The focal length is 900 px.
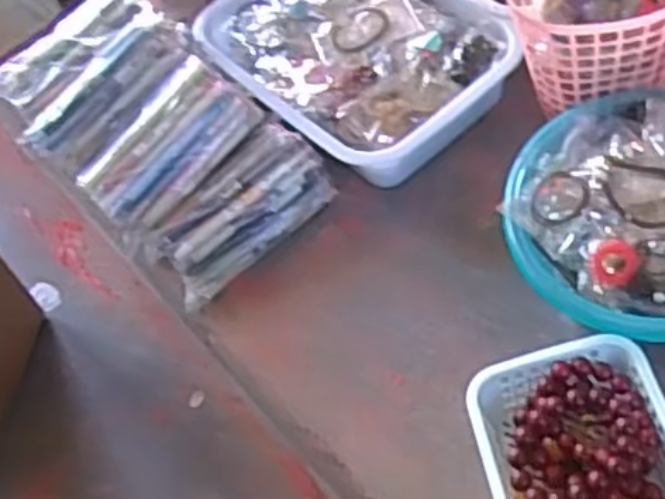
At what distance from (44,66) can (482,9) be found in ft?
1.36

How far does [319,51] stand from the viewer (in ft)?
2.71

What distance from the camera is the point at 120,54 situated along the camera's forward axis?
825 millimetres

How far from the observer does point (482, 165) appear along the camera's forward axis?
0.81 metres

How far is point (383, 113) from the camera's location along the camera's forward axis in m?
0.77

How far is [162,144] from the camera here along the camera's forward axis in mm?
775

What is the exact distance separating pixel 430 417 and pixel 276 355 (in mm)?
139

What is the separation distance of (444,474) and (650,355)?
0.559 ft

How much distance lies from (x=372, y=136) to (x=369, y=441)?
251mm

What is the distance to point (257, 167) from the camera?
0.78 meters

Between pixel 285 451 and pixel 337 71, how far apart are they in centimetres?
36.4

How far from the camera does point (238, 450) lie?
897 mm

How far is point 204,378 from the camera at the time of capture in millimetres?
949

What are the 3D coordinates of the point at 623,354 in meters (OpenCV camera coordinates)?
(0.208, 0.075, 0.628)

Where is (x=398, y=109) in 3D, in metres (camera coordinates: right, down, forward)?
(0.058, -0.121, 0.774)

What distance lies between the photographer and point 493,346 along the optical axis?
27.86 inches

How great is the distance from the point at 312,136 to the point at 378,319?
0.17 m

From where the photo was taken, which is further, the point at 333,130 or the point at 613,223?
the point at 333,130

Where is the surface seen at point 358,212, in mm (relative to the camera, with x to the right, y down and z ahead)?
(25, -34, 812)
